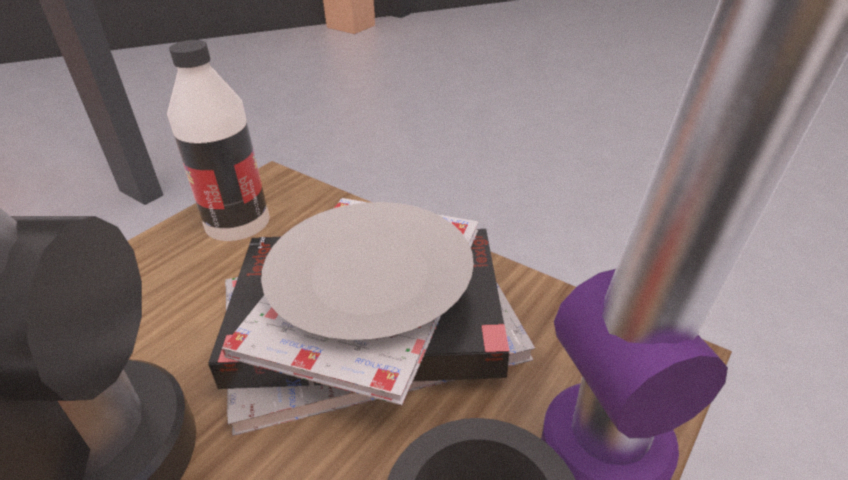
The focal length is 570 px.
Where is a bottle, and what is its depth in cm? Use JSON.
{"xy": [215, 146], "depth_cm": 49.6}
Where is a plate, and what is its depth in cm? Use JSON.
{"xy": [367, 270], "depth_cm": 43.1}
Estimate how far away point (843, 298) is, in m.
1.39
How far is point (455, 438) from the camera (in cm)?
32.5
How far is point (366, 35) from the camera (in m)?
3.03
